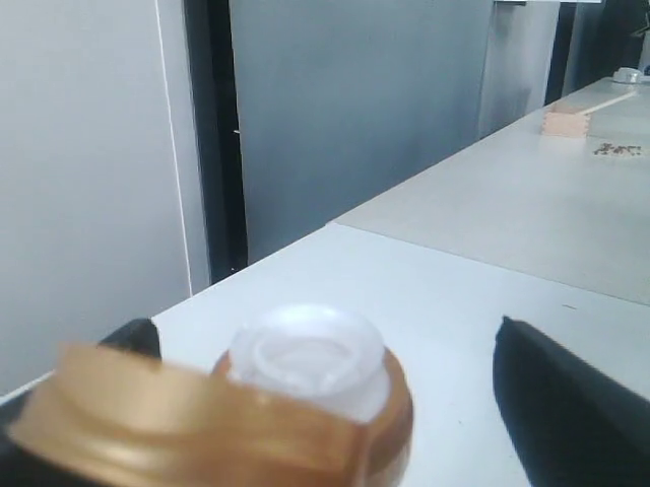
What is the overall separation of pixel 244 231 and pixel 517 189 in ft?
1.78

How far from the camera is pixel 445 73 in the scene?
1.76 m

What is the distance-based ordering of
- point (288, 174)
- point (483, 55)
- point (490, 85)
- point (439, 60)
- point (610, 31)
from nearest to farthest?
point (288, 174), point (439, 60), point (483, 55), point (490, 85), point (610, 31)

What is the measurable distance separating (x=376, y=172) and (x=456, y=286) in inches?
36.49

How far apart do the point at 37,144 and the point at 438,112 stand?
1362 mm

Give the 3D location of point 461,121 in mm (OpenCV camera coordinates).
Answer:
(543, -392, 1968)

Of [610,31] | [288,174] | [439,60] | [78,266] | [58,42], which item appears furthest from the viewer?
[610,31]

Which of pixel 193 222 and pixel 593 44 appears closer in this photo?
pixel 193 222

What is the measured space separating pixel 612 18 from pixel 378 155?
2650 millimetres

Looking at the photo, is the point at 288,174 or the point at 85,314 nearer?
the point at 85,314

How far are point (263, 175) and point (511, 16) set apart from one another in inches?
72.96

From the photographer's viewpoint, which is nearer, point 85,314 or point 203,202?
point 85,314

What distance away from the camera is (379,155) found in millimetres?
1483

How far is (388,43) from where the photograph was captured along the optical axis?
1401 millimetres

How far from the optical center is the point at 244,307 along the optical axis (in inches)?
21.70

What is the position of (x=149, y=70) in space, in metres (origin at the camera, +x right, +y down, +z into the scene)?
(-0.283, -0.246, 0.821)

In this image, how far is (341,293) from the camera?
0.57m

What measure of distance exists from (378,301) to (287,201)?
2.078 ft

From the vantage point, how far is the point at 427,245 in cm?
70.2

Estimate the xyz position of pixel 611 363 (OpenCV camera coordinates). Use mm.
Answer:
(265, 131, 464)

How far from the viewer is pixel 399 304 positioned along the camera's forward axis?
1.817ft

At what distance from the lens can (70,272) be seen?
791 millimetres

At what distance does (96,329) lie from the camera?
0.85 meters
